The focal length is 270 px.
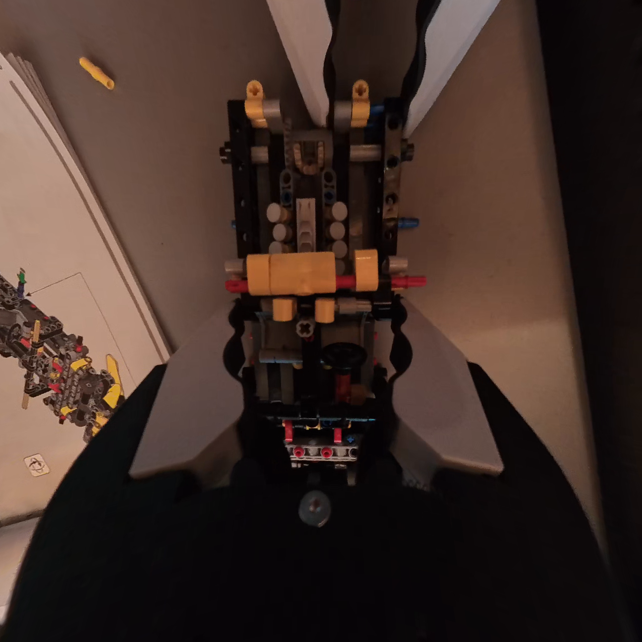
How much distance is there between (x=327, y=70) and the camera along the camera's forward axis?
0.360 feet

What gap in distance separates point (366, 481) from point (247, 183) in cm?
13.0

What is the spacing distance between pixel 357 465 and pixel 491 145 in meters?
0.189

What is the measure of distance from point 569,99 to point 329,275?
0.490ft

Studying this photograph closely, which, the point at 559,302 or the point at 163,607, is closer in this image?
the point at 163,607

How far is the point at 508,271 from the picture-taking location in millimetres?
154

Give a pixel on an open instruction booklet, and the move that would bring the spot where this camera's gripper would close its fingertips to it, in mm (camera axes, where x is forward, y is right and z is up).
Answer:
(52, 243), offset (11, -163, 33)

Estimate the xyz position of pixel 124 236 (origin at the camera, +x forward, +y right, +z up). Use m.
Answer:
(0.163, -0.119, 0.051)

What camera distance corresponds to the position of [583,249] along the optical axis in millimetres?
143

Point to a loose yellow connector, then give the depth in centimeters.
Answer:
[96, 73], 14.1 centimeters

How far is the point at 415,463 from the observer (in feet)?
0.223

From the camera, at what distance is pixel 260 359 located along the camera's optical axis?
5.77 inches

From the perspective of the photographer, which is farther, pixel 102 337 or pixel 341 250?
pixel 102 337

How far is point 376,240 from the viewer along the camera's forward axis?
14.2 centimetres

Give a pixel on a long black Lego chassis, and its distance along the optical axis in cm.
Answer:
(312, 215), 11.2 cm

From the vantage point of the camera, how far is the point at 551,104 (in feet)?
0.444

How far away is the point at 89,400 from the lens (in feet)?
0.599

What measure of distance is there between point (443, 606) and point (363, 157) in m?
0.155

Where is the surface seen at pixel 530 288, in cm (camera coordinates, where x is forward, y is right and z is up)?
(15.5, 12.1, 1.9)

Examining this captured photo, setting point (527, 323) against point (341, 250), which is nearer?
point (341, 250)
